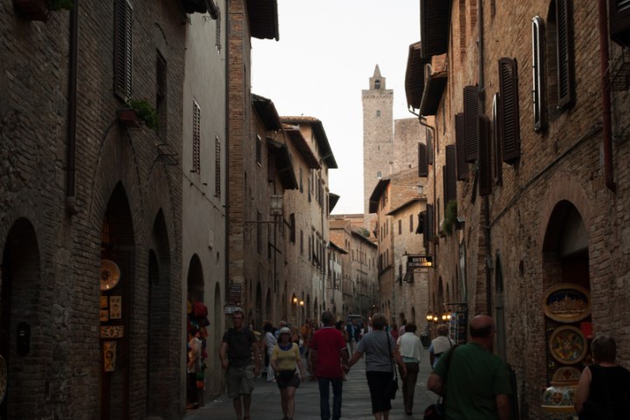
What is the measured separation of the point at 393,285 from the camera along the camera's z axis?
62.6m

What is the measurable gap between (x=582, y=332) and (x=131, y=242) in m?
5.79

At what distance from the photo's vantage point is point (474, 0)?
20758mm

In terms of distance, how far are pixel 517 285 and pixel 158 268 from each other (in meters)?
5.46

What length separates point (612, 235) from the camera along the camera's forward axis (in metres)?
10.0

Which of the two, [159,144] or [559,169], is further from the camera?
[159,144]

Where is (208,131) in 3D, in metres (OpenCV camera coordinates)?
(-2.10, -1.56, 20.07)

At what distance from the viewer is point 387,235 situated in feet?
214

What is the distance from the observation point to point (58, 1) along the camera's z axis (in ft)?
29.2

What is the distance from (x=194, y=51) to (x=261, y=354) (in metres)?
13.4

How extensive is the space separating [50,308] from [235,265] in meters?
15.8

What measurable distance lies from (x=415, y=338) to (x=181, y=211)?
4.46 meters

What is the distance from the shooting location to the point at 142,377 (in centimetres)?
1371

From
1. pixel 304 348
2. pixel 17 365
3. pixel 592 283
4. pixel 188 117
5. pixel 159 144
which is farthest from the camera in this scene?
pixel 304 348

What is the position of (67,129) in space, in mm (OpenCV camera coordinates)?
(-2481, -805, 10184)

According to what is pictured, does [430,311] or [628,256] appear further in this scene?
[430,311]

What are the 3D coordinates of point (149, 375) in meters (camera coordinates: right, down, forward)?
(-2.48, 2.47, 15.19)

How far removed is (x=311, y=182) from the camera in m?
48.5

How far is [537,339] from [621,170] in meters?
4.29

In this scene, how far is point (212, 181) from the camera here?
20491mm

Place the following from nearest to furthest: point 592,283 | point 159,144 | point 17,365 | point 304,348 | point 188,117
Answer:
point 17,365 → point 592,283 → point 159,144 → point 188,117 → point 304,348

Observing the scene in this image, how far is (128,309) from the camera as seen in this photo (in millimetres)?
13027
